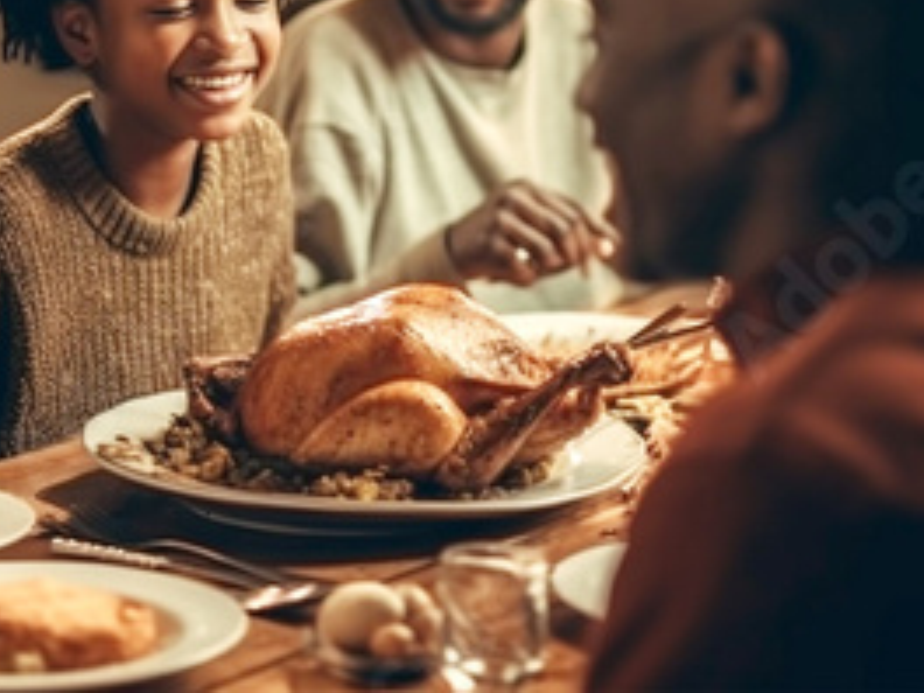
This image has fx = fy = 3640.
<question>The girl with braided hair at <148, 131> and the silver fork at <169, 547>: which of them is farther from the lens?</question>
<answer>That would be the girl with braided hair.</answer>
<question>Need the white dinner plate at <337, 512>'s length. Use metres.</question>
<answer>around 0.37 m</answer>
